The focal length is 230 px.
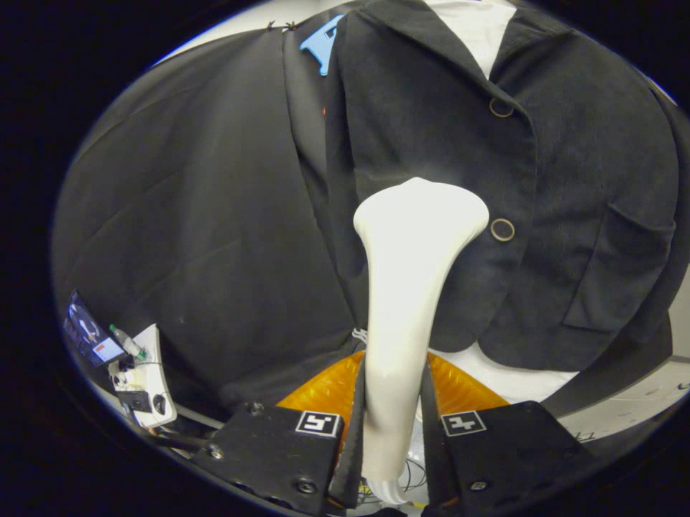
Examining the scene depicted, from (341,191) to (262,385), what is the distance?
4.653 ft

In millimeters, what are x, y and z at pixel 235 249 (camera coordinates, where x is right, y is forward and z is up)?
(-428, 820, 40)

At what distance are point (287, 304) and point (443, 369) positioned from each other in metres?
1.05

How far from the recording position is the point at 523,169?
0.13 m

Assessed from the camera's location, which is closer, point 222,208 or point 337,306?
point 222,208

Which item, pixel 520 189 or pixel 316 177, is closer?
pixel 520 189

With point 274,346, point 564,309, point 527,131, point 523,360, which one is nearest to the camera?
point 527,131

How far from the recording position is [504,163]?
0.447 ft

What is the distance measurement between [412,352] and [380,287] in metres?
0.04

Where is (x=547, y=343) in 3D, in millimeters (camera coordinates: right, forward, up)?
(198, 151, -103)

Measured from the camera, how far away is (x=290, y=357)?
1.24 metres

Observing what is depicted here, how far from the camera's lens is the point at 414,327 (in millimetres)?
114

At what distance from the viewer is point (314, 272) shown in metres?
1.10

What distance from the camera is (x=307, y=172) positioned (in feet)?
2.79

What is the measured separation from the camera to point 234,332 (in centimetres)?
97.0

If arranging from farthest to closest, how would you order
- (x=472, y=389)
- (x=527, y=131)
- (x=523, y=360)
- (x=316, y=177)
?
(x=316, y=177)
(x=523, y=360)
(x=527, y=131)
(x=472, y=389)

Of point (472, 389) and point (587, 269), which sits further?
point (587, 269)

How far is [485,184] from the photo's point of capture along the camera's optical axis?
15.6 centimetres

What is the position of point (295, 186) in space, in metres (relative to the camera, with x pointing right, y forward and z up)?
(-0.209, 0.861, 0.321)

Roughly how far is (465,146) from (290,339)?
1275mm

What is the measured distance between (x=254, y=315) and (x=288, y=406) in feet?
3.37

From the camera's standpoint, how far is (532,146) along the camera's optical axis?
11.0 cm

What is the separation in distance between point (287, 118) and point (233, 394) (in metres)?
1.64
